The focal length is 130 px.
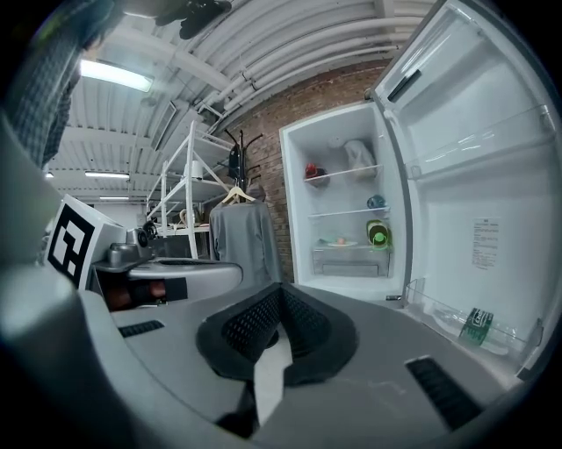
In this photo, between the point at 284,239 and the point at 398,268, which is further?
the point at 284,239

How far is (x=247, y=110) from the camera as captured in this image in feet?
5.14

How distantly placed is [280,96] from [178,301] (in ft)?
6.51

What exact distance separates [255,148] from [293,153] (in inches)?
41.40

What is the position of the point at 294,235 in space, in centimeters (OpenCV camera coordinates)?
(6.6, 7.2, 60.0)

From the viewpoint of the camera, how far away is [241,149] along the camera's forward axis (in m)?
0.93

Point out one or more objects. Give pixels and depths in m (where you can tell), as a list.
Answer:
- egg (342, 242): 0.619 m
- bottle (476, 324)

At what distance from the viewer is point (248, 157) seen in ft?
5.07

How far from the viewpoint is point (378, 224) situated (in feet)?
1.74

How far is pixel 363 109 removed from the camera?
0.42 meters

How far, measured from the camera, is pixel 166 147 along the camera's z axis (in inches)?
76.91

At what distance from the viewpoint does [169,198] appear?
1.32 metres

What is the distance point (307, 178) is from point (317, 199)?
0.24 meters

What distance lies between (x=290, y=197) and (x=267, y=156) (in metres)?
1.01

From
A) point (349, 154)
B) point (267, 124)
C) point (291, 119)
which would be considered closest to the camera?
point (349, 154)

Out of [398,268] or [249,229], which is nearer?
[398,268]

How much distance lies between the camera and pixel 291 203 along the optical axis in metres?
0.60

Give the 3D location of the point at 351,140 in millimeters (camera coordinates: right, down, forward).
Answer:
(408, -450, 641)
